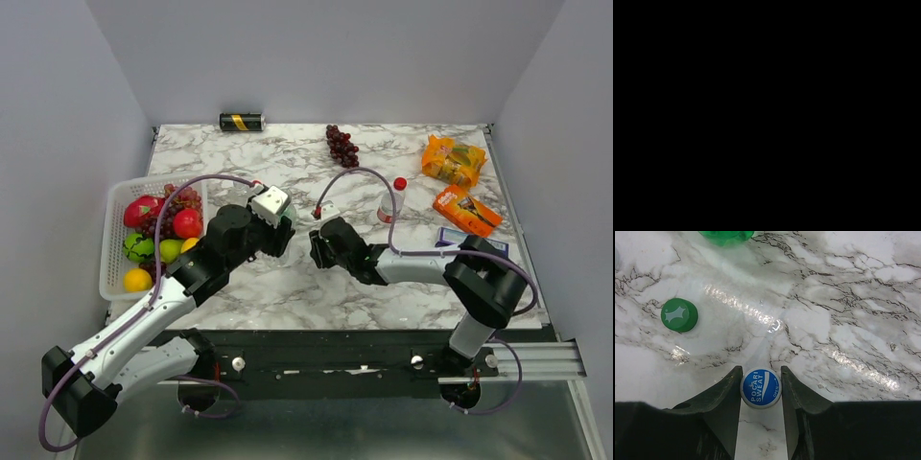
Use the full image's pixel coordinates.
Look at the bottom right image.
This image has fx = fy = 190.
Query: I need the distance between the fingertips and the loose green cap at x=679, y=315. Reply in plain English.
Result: 0.086 m in a straight line.
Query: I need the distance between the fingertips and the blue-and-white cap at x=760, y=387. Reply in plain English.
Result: 0.024 m in a straight line.
